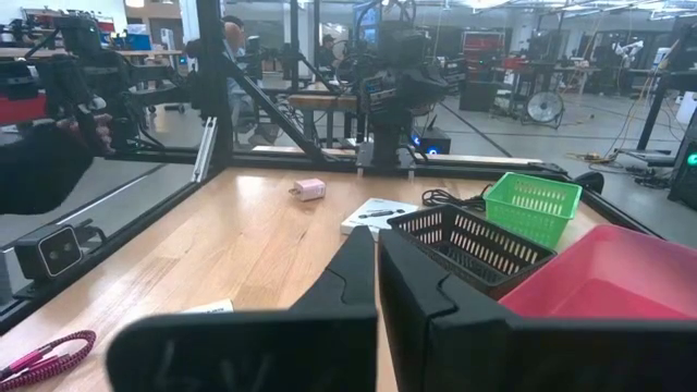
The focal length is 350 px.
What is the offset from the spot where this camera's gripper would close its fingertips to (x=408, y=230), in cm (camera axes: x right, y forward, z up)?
(6.8, 33.9, -2.7)

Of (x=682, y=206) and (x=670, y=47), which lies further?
(x=670, y=47)

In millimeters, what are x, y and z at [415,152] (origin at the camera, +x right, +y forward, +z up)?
(151, 781, 92)

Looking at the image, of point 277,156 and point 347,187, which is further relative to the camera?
point 277,156

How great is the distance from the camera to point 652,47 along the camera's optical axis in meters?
3.712

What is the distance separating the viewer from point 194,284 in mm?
386

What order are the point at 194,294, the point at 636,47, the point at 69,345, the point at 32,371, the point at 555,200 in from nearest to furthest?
the point at 32,371 < the point at 69,345 < the point at 194,294 < the point at 555,200 < the point at 636,47

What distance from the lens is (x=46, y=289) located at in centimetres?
36.1

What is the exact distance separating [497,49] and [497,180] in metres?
3.999

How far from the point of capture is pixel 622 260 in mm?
398

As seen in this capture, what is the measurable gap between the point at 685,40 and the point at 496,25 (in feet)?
5.577

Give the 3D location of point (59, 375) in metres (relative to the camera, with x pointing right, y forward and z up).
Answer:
(-0.226, 0.274, -0.142)

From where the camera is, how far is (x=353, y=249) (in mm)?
89

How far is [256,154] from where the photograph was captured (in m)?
0.809

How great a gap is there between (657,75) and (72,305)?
15.273ft

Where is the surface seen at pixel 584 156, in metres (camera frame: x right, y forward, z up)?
(2.452, 3.610, 0.393)

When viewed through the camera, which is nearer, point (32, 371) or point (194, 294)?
point (32, 371)

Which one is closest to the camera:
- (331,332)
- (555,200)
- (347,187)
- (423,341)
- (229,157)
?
(331,332)

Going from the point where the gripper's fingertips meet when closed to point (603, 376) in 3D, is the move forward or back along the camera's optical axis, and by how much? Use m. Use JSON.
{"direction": "back", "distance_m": 0.072}

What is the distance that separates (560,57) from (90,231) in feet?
15.805

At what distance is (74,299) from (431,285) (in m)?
0.420

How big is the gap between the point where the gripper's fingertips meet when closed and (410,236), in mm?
301

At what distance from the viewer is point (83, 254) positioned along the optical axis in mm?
414

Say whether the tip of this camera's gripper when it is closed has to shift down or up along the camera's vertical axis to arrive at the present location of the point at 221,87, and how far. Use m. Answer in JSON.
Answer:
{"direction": "up", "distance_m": 0.238}

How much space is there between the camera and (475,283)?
33.3cm

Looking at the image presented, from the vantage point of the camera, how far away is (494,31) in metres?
4.023

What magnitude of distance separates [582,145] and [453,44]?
1.857 m
